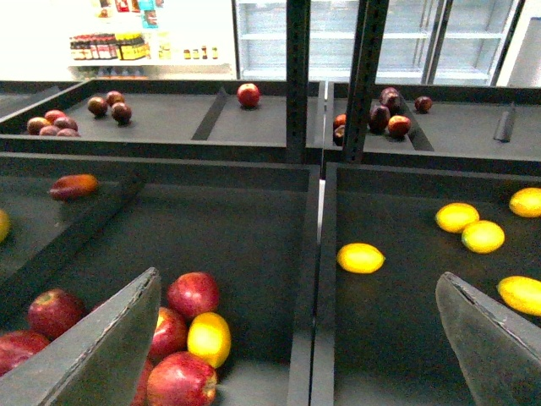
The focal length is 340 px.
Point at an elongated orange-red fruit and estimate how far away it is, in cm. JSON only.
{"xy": [74, 187], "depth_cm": 86.3}
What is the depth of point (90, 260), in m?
0.70
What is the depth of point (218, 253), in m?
0.71
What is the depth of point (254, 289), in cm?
61.8
